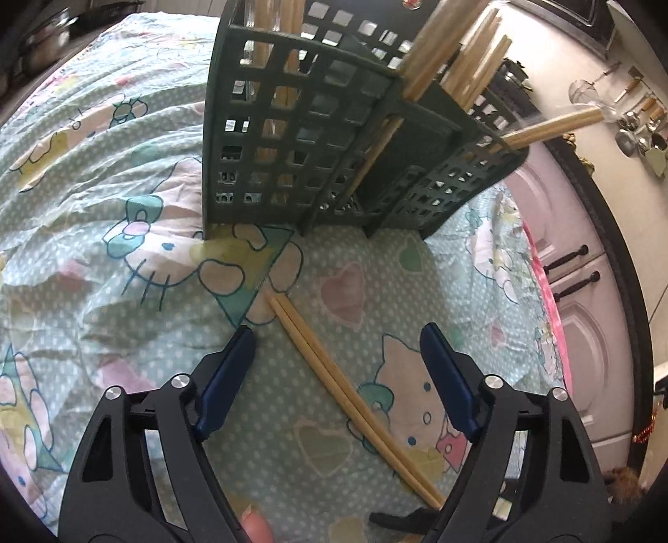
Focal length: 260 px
| the surface at (137,391) z distance from camera | 7.8 cm |
| the surface at (407,110) vs the surface at (327,187) farther | the surface at (327,187) |
| the surface at (304,333) depth | 12.4 cm |
| the surface at (126,275) depth (from camera) | 9.1 cm |
| range the surface at (185,245) to the surface at (407,110) | 11.9 cm |
| the surface at (442,474) distance from lens | 11.7 cm |
